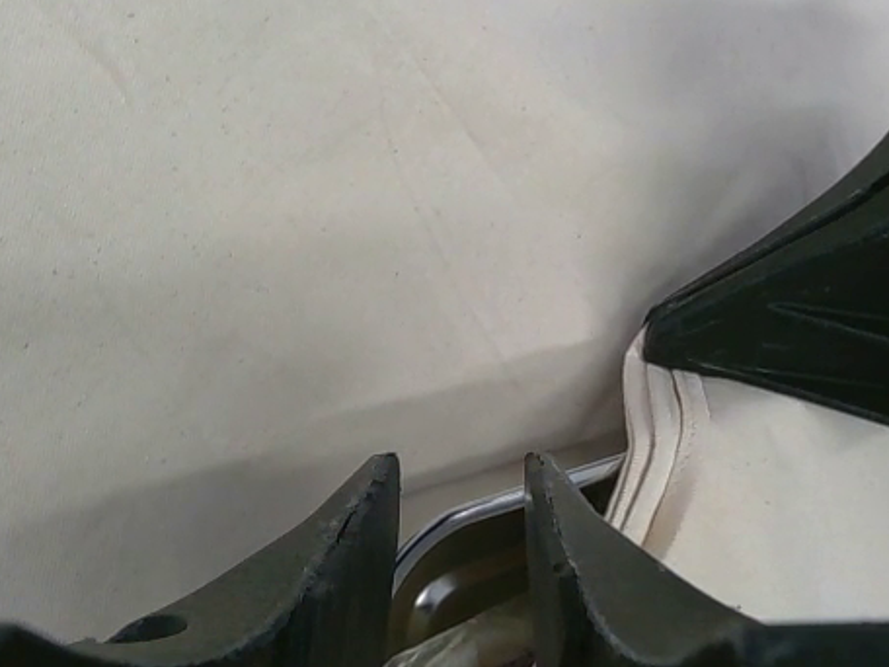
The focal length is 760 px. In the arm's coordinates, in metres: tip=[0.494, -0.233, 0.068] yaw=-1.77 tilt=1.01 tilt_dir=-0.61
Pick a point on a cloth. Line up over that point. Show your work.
Cloth: at (798, 511)
Going straight down, the gripper lands at: (364, 443)
Offset right in the picture ≈ 0.122 m
Offset up in the picture ≈ -0.024 m
Picture right, in the arm's axes = (cos(yaw), sin(yaw)) = (cos(-1.77), sin(-1.77)) = (-0.198, -0.980)
Picture up, in the arm's axes = (-sin(yaw), cos(yaw)) = (0.980, -0.198)
Move = offset right × picture right + offset up × picture up = 0.122 × (-0.198, -0.980) + (-0.024) × (0.980, -0.198) = (-0.048, -0.115) m
Goal = tip + move = (0.494, -0.233) + (-0.048, -0.115) = (0.446, -0.348) m
Distance to move = √((-0.048)² + (-0.115)²) = 0.125 m
Lined up before the move (within 0.02 m)? 0.125 ≥ 0.02, so no
